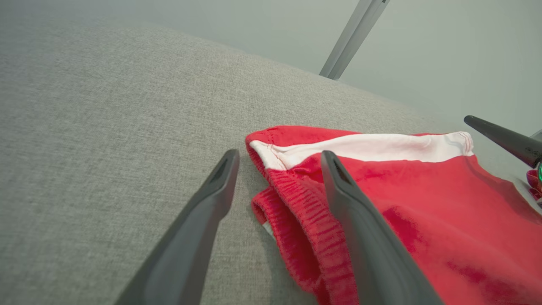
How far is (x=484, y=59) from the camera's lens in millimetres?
606

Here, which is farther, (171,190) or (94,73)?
(94,73)

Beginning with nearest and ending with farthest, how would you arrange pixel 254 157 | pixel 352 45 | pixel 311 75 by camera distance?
1. pixel 254 157
2. pixel 311 75
3. pixel 352 45

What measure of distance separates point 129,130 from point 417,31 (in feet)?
2.350

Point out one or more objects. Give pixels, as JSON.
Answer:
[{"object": "gathered waistband", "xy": [297, 199]}]

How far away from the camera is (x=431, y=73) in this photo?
0.642 metres

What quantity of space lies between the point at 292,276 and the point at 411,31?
69.3cm

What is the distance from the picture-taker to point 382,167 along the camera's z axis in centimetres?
17.7

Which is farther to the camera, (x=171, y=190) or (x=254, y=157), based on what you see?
(x=254, y=157)

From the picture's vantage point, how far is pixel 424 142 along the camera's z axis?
21.9 centimetres

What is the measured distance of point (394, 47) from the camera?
1.908 ft

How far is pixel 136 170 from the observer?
0.119 metres

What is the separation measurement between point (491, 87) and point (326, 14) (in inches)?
26.27

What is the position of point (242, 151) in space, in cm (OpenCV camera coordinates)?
(-2.1, 0.5, 15.4)

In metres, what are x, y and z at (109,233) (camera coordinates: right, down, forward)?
(-0.078, 0.043, 0.096)

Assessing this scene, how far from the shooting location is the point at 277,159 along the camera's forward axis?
0.128 metres

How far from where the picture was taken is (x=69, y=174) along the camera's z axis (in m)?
0.106

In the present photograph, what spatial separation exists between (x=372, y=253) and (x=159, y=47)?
251mm
